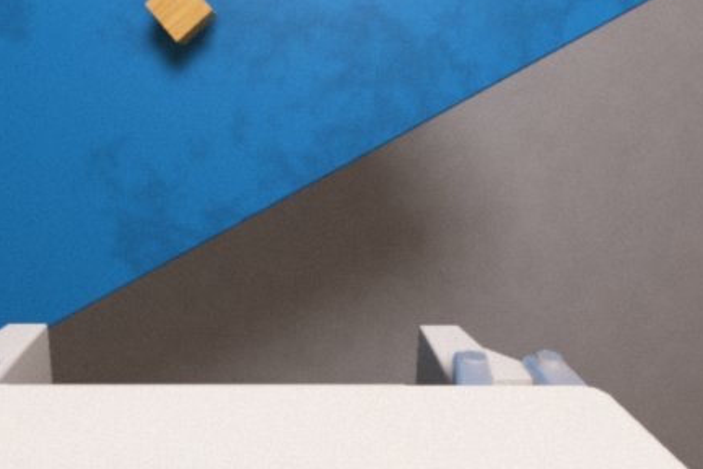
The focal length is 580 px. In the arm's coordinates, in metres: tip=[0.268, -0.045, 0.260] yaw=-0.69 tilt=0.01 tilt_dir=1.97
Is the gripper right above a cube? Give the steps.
Cube: pixel (181, 8)
Going straight down, the gripper lands at: (267, 173)
Error right in the image ≈ -0.056 m
Error up in the image ≈ 0.116 m
Image right, in the arm's axes = (cos(yaw), sin(yaw)) = (cos(-0.69), sin(-0.69)) = (0.771, -0.637)
Image up, in the arm's axes = (-sin(yaw), cos(yaw)) = (0.637, 0.771)
Move = error right × image right + error up × image up = -0.056 × (0.771, -0.637) + 0.116 × (0.637, 0.771) = (0.031, 0.125) m
Target = tip + move = (0.268, -0.045) + (0.031, 0.125) = (0.299, 0.080) m
Length of the move = √(0.031² + 0.125²) = 0.129 m
Lined up (within 0.02 m)? 0.129 ≥ 0.02, so no
